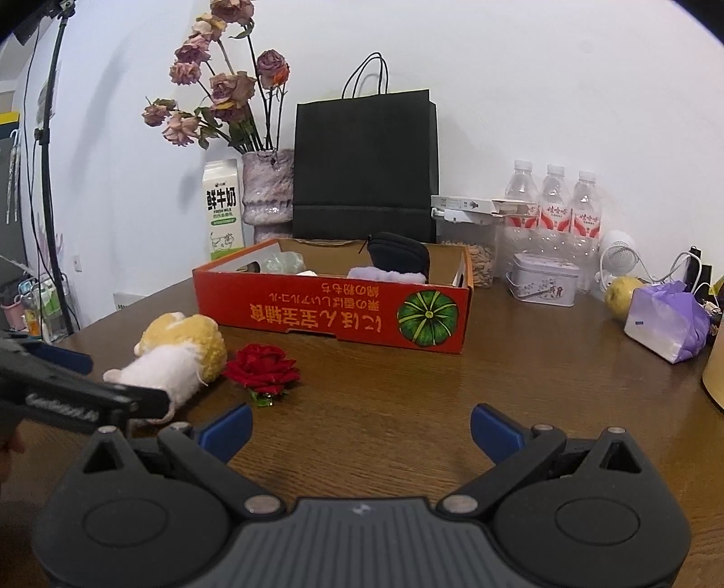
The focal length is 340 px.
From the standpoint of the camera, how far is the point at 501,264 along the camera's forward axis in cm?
55.5

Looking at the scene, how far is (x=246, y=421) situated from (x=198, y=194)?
34.30 inches

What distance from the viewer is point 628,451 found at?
0.209 feet

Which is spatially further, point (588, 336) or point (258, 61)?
point (258, 61)

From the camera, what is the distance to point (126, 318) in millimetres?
440

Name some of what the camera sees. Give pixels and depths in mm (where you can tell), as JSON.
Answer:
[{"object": "purple bag", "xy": [670, 321]}, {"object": "apple", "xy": [625, 290], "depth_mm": 381}]

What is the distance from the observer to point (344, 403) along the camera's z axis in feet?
0.864

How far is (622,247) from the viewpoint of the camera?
0.440 m

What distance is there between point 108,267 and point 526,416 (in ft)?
4.824

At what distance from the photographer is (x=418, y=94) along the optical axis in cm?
42.9

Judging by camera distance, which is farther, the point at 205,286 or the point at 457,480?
the point at 205,286

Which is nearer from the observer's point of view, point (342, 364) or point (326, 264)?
point (342, 364)

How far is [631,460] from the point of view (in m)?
0.062

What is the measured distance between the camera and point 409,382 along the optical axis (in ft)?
0.951

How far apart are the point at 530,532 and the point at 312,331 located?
33.4 centimetres

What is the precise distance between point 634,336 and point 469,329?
0.796ft

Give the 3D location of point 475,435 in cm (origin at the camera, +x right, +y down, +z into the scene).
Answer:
(4.7, 4.5, 12.8)

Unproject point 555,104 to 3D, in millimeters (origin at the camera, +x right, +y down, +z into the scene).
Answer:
(355, -408, 441)
